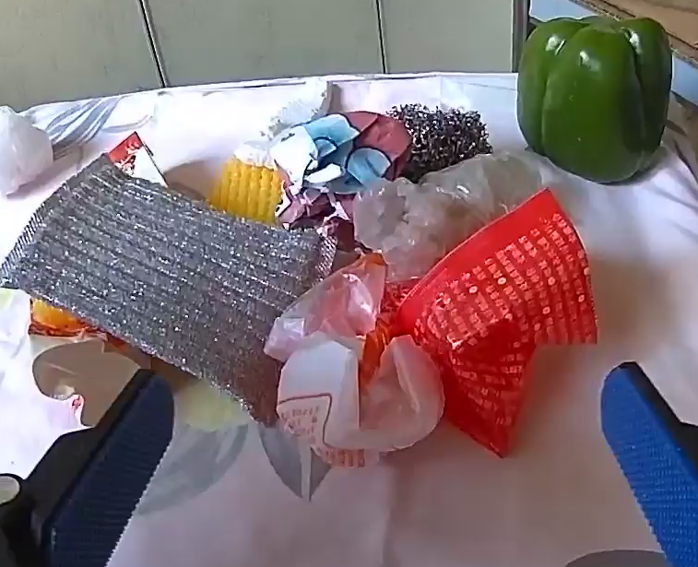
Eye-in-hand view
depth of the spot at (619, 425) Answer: approx. 4 in
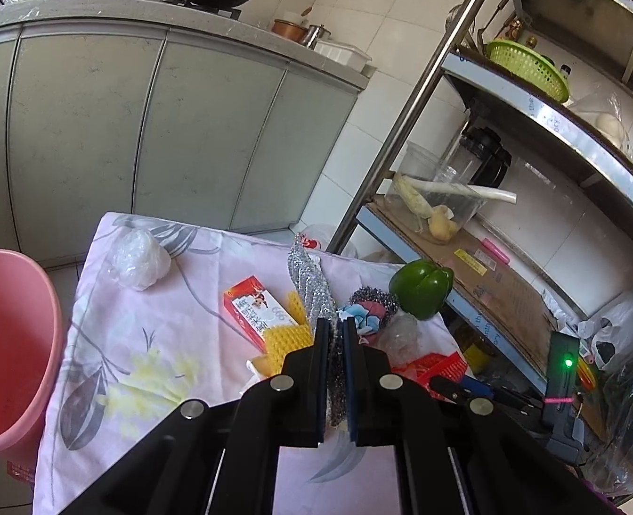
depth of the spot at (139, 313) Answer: approx. 10 in
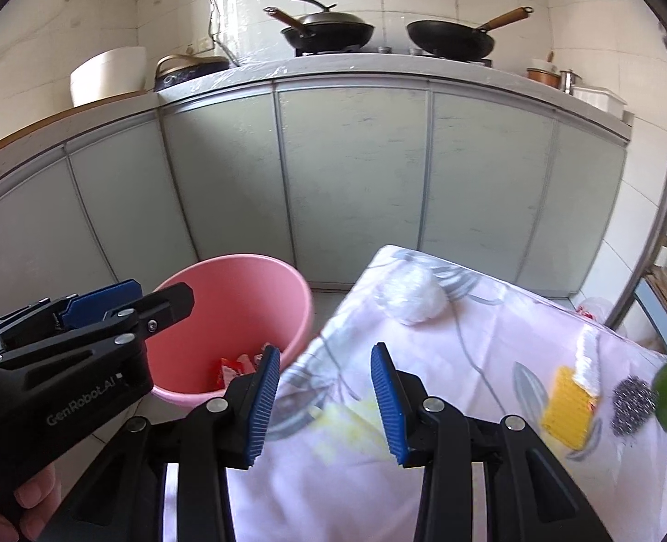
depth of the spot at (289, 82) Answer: approx. 23 in
